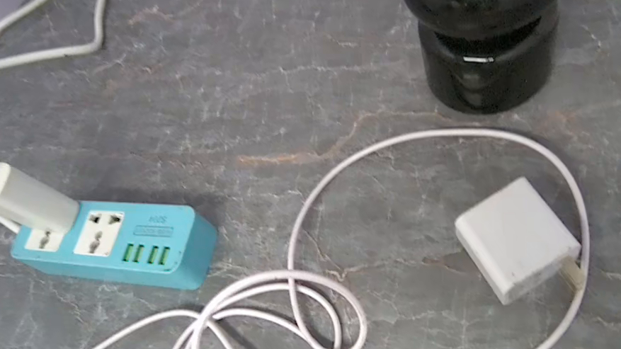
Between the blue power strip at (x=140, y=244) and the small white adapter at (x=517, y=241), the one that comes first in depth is the small white adapter.
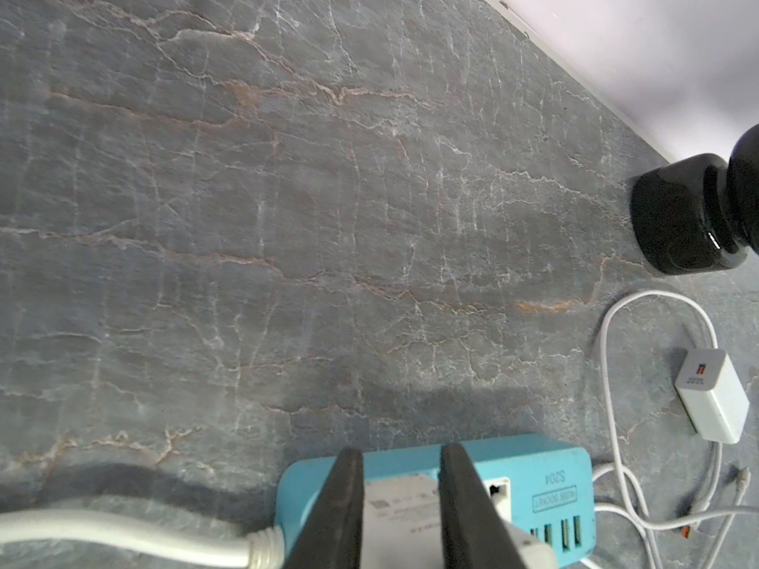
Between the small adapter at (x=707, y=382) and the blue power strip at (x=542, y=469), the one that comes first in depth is the blue power strip.
